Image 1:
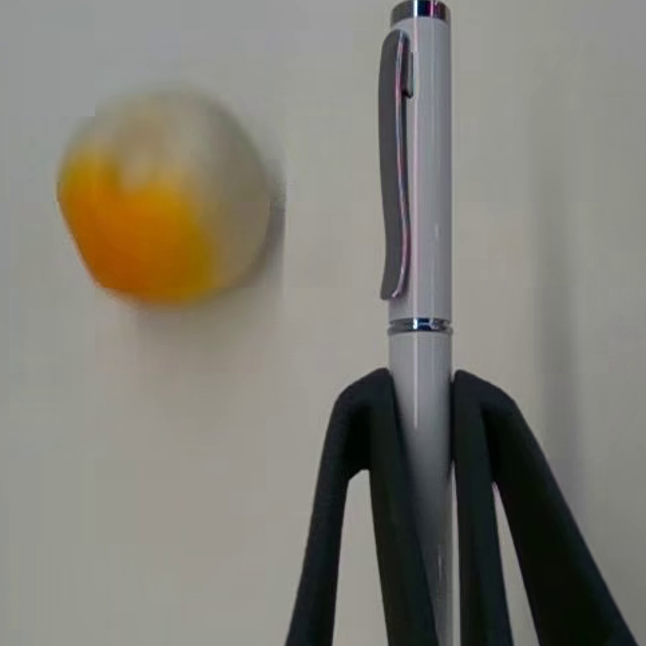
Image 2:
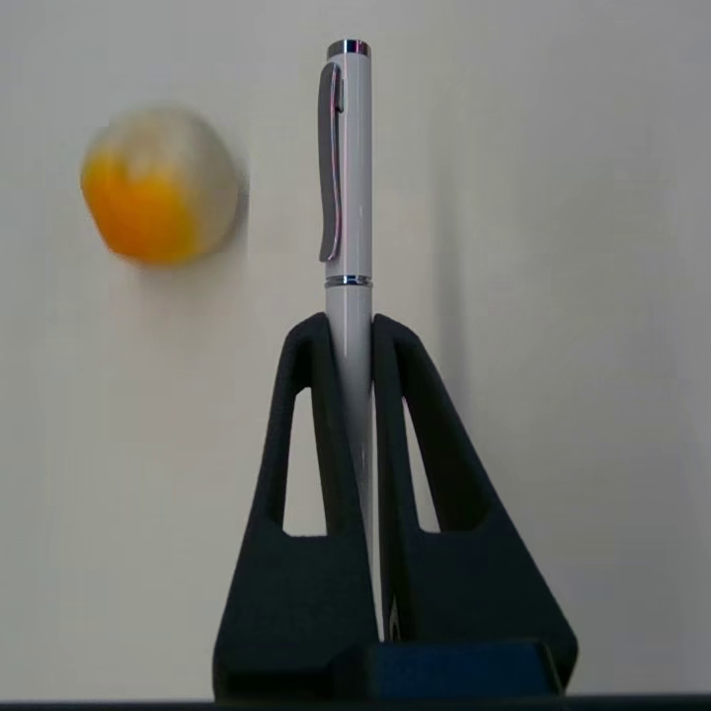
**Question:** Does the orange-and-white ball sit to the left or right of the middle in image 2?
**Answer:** left

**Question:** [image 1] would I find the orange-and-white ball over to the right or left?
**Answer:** left

